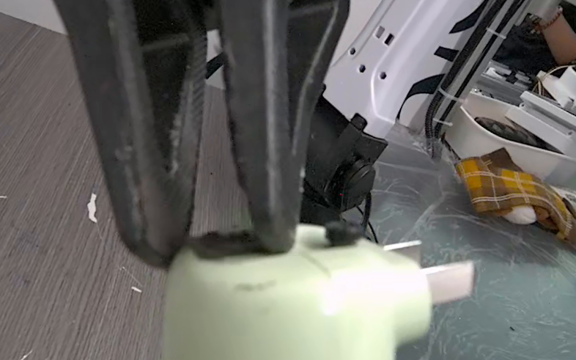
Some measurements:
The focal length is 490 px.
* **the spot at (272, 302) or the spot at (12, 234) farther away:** the spot at (12, 234)
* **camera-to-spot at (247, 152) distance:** 6.9 centimetres
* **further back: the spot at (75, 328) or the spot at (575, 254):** the spot at (575, 254)
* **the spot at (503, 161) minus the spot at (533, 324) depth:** 18.3 centimetres
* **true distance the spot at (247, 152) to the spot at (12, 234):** 38.4 centimetres
